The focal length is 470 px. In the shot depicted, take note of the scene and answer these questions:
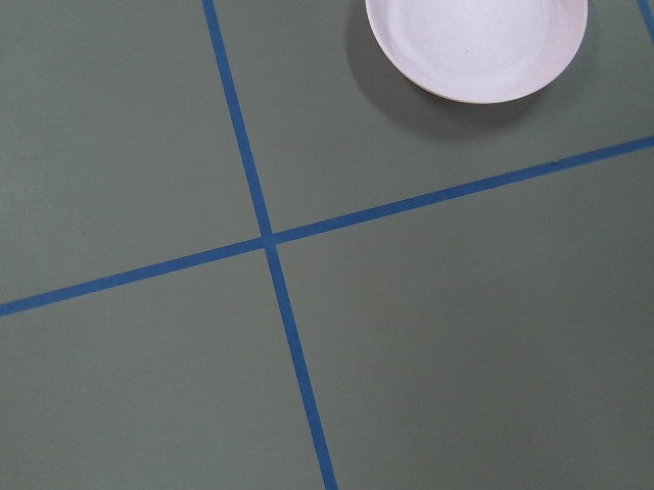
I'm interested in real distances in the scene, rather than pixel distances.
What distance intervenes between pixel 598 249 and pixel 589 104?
0.14m

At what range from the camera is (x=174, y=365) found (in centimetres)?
40.7

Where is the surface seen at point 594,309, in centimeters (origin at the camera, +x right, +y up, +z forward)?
(23.6, -5.6, 41.9)

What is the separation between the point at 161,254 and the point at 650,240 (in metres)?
0.44

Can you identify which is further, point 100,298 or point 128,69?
point 128,69

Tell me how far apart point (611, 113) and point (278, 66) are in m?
0.32

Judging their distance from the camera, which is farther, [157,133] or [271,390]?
[157,133]

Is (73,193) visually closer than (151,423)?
No

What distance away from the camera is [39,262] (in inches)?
16.43

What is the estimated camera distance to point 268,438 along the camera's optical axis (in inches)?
15.75

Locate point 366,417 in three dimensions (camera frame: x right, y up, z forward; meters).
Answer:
(0.033, -0.145, 0.404)

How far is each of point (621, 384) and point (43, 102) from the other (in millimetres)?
578

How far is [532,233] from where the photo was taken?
427 mm

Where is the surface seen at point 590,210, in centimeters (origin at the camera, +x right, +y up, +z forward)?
(23.9, 3.3, 43.1)

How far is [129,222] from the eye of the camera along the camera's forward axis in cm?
42.3

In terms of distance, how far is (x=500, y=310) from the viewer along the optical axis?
417 mm

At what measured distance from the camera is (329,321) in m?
0.41

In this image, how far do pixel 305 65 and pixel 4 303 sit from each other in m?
0.34

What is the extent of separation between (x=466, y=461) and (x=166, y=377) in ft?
0.87

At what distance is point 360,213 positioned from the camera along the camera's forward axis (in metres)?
0.43

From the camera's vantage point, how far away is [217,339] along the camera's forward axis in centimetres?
41.0
